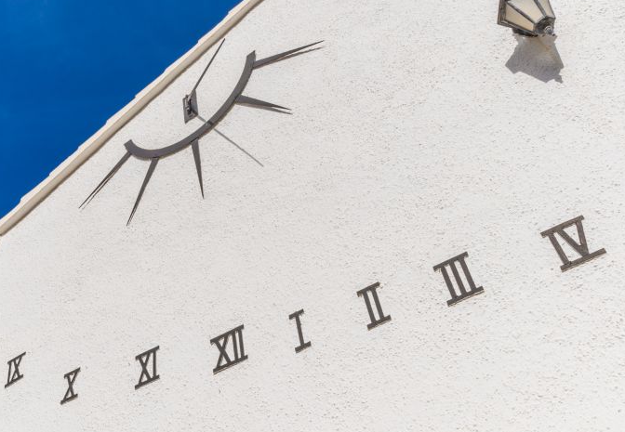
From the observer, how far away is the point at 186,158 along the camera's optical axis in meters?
4.91

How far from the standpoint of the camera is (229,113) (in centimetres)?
485

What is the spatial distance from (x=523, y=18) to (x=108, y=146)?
12.6ft

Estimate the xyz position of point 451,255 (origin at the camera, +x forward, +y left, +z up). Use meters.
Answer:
(3.16, -0.66, -0.20)

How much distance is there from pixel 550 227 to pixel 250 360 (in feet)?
5.64

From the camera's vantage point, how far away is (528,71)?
3.42 metres

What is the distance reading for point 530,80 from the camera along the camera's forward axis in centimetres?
339

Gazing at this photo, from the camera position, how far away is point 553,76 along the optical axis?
333cm

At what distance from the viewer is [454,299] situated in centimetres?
305

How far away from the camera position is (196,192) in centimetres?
459

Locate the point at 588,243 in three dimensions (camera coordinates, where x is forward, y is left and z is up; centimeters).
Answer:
(287, -118, -13)

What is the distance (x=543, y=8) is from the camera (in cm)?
336

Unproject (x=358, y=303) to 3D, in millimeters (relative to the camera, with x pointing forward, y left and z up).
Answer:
(3322, -228, -463)

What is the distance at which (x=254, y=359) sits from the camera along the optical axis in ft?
11.6

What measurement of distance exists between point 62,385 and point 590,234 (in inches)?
140
